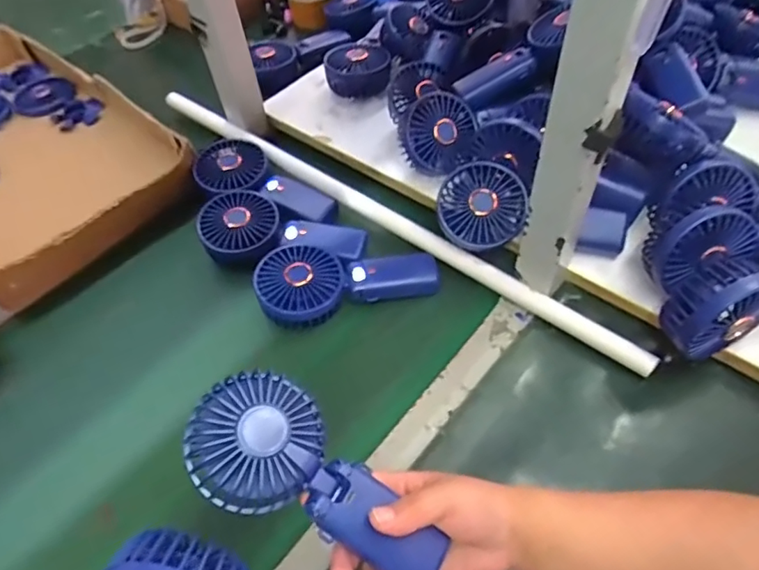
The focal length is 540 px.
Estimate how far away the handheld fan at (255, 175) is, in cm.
63.8
